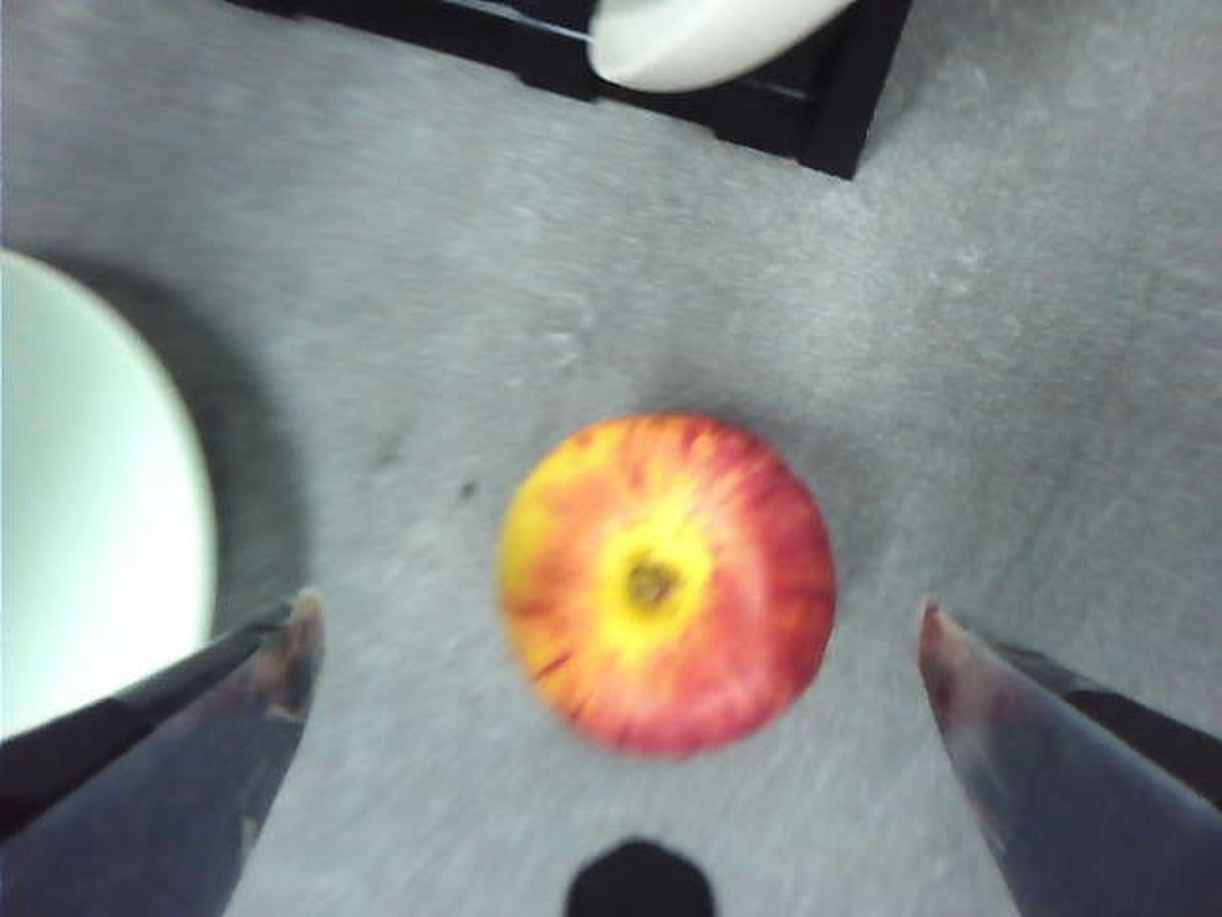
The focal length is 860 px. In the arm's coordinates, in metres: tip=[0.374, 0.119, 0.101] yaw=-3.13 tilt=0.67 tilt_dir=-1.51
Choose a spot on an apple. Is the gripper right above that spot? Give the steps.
Apple: pixel (669, 581)
Spot straight below the gripper: (629, 637)
Offset right in the image ~ 0.007 m
Offset up in the image ~ 0.010 m
Image right, in the arm's axes = (cos(yaw), sin(yaw)) = (cos(-3.13), sin(-3.13)) = (-1.000, -0.012)
Image up, in the arm's axes = (-sin(yaw), cos(yaw)) = (0.012, -1.000)
Move = offset right * image right + offset up * image up = 0.007 * (-1.000, -0.012) + 0.010 * (0.012, -1.000) = (-0.007, -0.010) m
Goal = tip + move = (0.374, 0.119) + (-0.007, -0.010) = (0.367, 0.109) m
Distance to move = sqrt((-0.007)**2 + (-0.010)**2) = 0.012 m
Lined up (within 0.02 m)? 0.012 < 0.02, so yes
